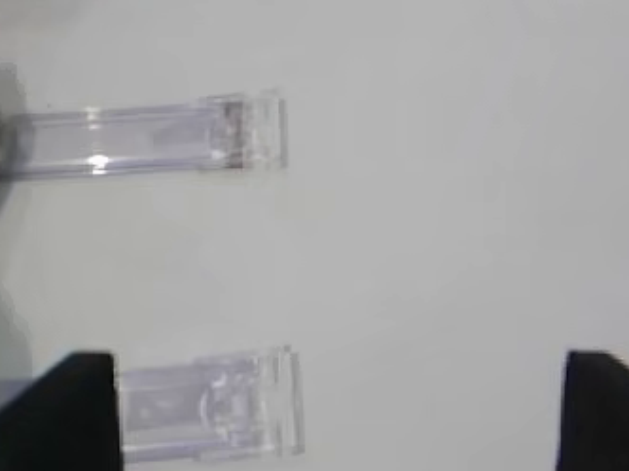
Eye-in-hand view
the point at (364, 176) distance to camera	38.8 cm.
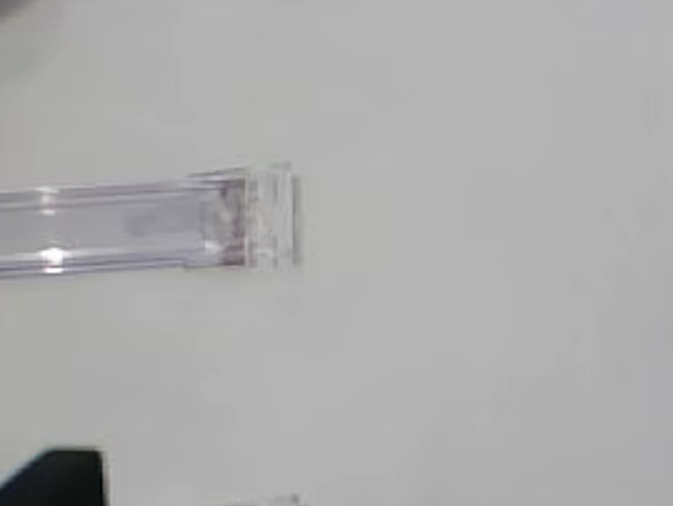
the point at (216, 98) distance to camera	44.9 cm.
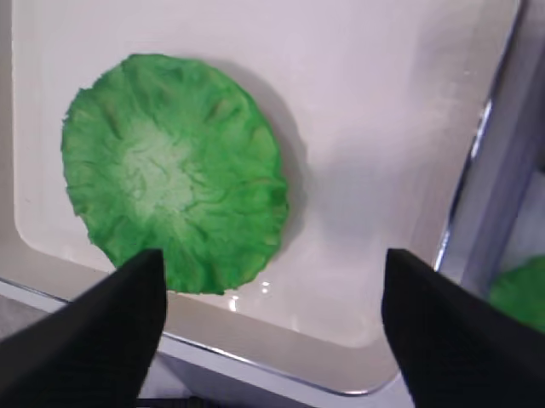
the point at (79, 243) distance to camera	25.9 cm.
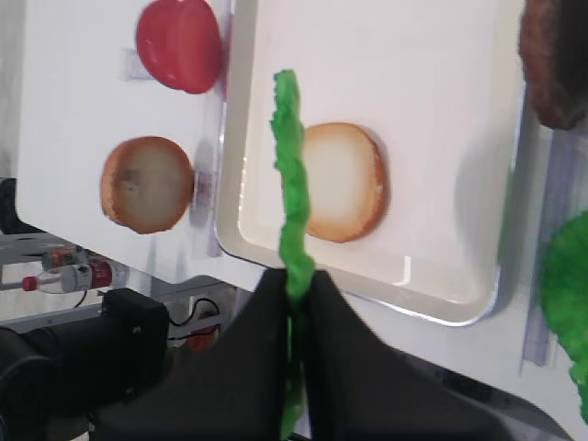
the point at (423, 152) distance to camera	33.4 cm.
